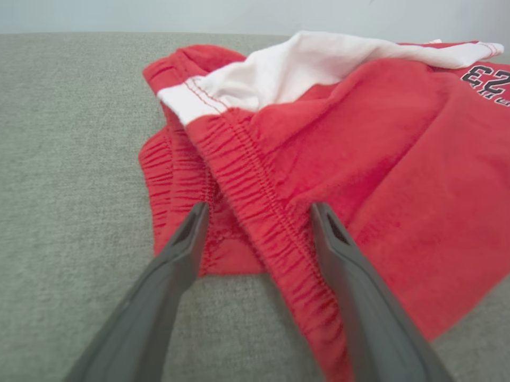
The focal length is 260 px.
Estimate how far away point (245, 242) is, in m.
0.094
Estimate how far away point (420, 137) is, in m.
0.118
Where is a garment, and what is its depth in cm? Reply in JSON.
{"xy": [419, 136], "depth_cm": 11.9}
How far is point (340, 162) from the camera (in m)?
0.111
